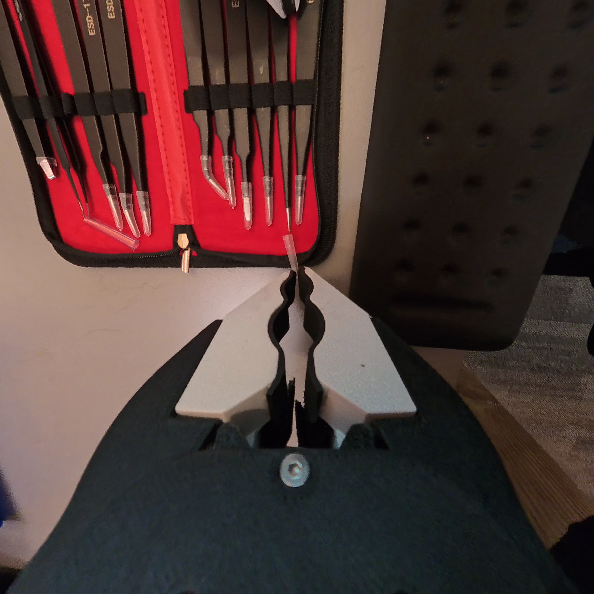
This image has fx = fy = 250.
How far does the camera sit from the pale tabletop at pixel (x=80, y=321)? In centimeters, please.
About 19.2 cm from the camera.
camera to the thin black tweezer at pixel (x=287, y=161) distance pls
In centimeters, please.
13.6 cm.
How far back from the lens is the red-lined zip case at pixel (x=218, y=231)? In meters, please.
About 0.155 m.
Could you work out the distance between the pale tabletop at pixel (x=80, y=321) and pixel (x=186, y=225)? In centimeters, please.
roughly 12.3 cm
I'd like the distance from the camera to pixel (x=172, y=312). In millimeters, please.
Depth: 182 mm.
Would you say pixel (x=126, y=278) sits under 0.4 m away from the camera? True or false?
true
